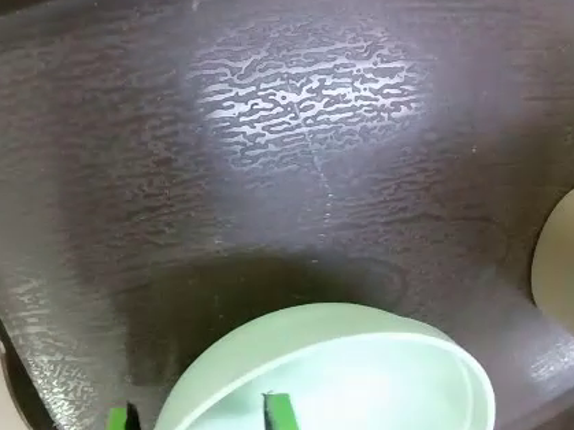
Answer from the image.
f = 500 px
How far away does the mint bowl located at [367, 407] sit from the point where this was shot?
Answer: About 0.179 m.
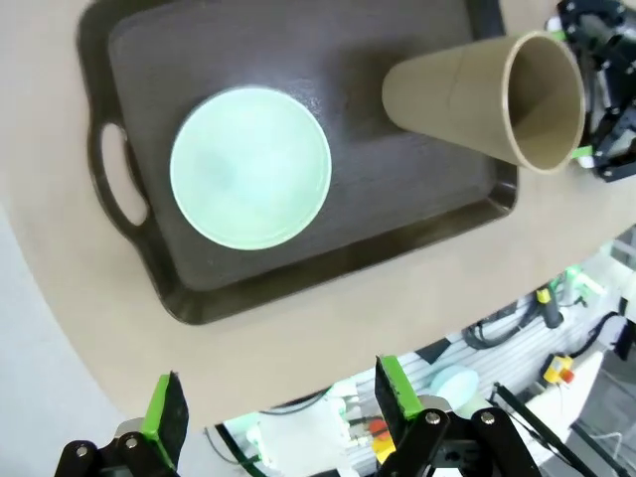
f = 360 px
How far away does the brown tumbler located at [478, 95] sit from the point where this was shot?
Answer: About 0.176 m.
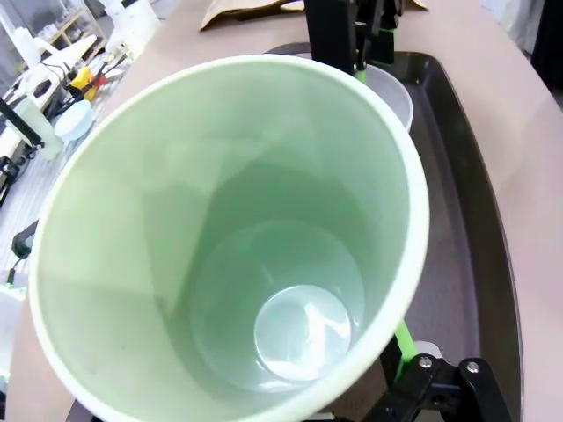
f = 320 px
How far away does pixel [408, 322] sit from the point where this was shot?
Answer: About 0.182 m.
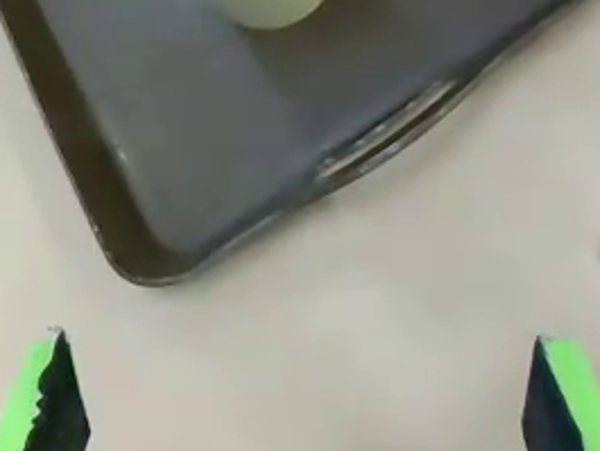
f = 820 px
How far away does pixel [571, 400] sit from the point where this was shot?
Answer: About 0.127 m.
